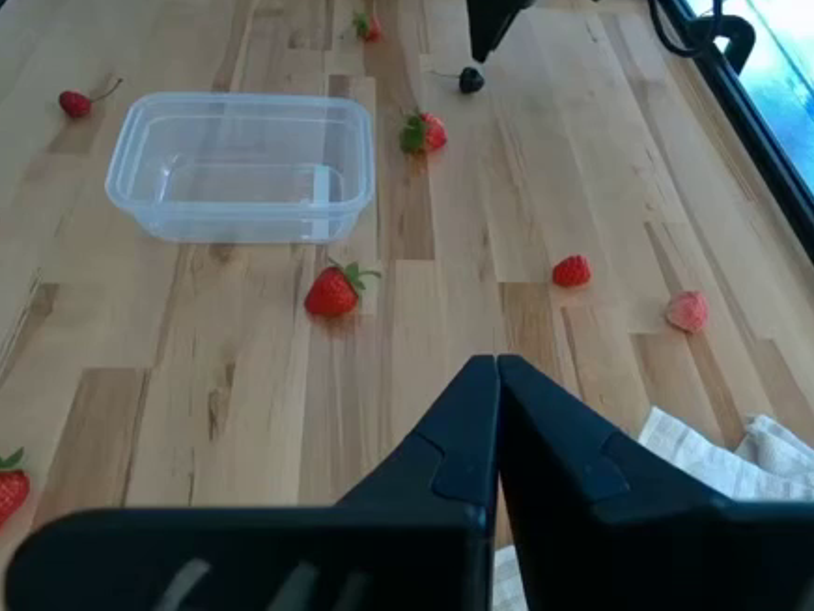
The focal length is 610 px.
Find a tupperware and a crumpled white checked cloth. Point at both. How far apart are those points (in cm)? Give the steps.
Tupperware: at (239, 167), depth ≈ 48.4 cm
Crumpled white checked cloth: at (749, 462), depth ≈ 37.9 cm
Gap in the image plane ≈ 41.0 cm
Depth gap = 48.4 - 37.9 = 10.5 cm
Straight-line distance = sqrt(gap in the image plane^2 + depth gap^2) = sqrt(41.0^2 + 10.5^2) = 42.3 cm
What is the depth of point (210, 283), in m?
0.414
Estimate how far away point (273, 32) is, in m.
0.605
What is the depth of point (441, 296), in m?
0.438
